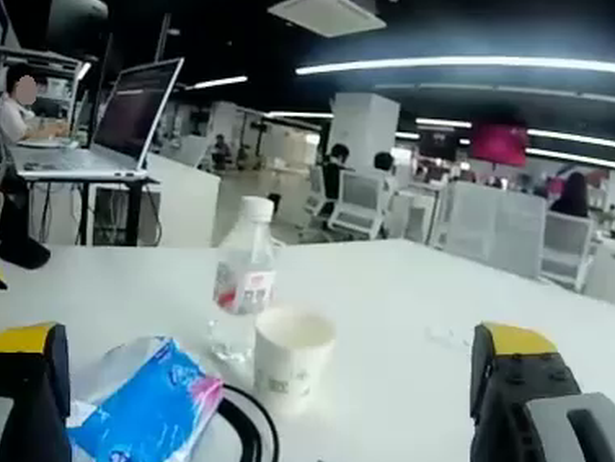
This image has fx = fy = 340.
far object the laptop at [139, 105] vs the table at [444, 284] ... The table.
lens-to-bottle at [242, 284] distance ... 0.33 metres.
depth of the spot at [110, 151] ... 0.70 metres.
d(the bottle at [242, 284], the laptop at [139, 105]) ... 0.56 metres.
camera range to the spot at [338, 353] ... 0.42 metres.
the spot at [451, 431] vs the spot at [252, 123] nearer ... The spot at [451, 431].
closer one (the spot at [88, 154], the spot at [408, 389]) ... The spot at [408, 389].
